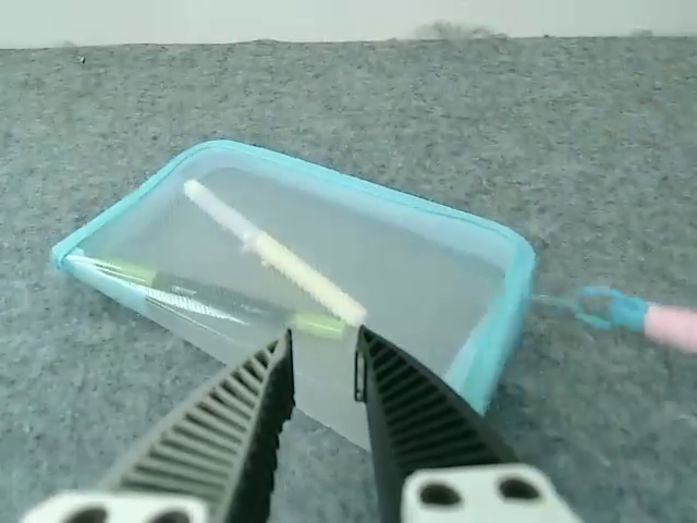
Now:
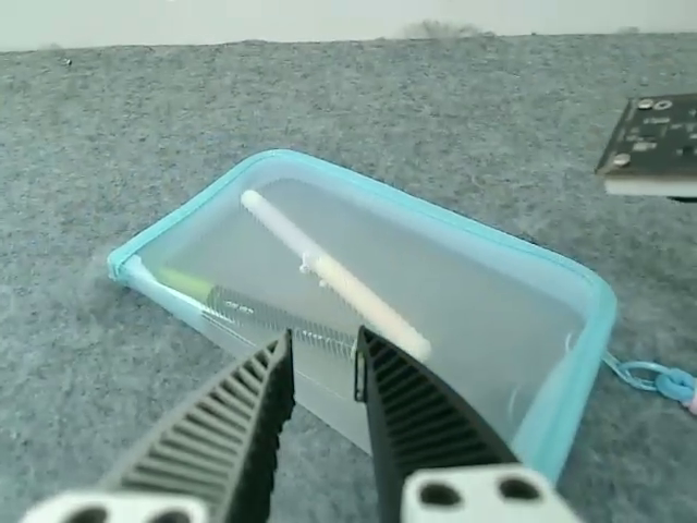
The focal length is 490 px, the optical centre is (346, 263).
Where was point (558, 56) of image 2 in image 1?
[570, 58]
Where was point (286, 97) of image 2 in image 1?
[298, 97]
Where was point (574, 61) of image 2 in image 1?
[587, 64]
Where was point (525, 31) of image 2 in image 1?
[538, 33]
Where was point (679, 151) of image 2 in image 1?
moved
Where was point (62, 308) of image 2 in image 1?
[75, 304]
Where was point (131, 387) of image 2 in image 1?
[142, 383]
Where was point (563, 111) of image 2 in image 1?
[576, 114]
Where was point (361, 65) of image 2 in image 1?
[372, 66]
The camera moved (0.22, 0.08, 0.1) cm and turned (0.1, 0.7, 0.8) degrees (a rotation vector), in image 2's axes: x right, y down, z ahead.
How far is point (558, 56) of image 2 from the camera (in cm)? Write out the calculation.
Same point in image 1: (570, 58)
Lens distortion: small
Corrected for the turn = (570, 58) rotated by (-0.1, -0.7, -0.8) degrees = (560, 57)
Disparity in x = 560 - 558 = 2 px, too small to triangulate
Depth by eye ≈ 31.7 cm
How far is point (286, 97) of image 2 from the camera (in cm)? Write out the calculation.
Same point in image 1: (298, 97)
Lens distortion: small
Corrected for the turn = (298, 97) rotated by (-0.1, -0.7, -0.8) degrees = (290, 98)
Disparity in x = 290 - 286 = 4 px, too small to triangulate
Depth by eye ≈ 30.8 cm
